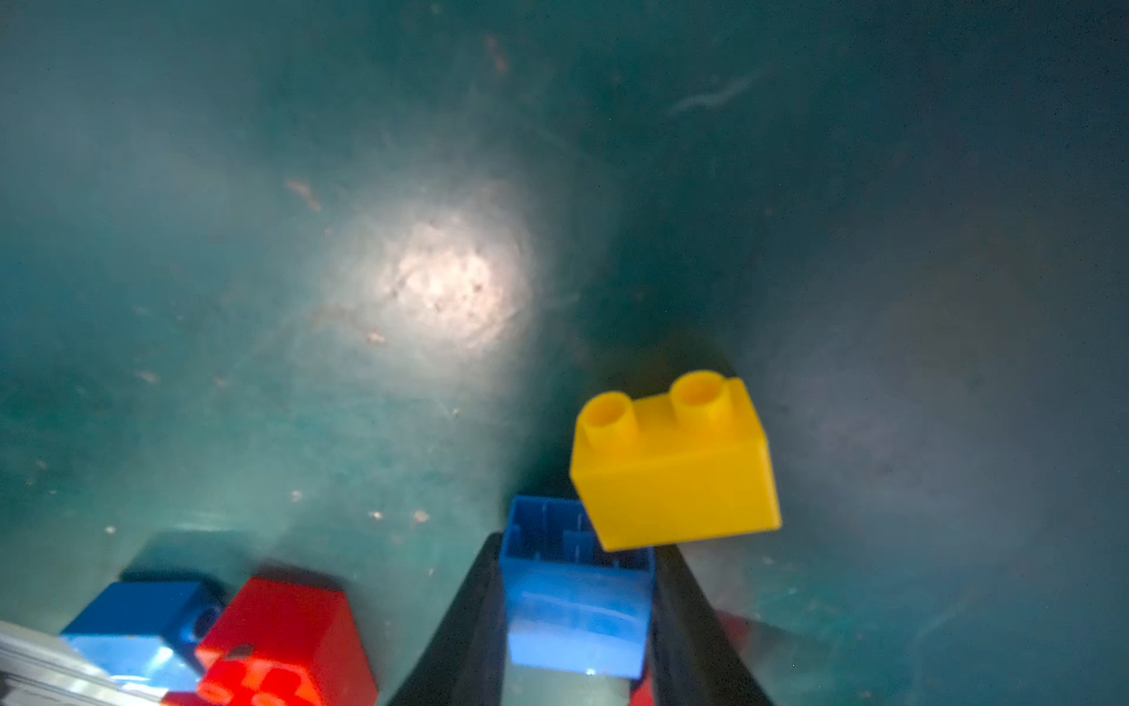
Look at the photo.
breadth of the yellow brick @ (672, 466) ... 3.0 cm
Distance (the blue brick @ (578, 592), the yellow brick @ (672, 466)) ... 3.9 cm
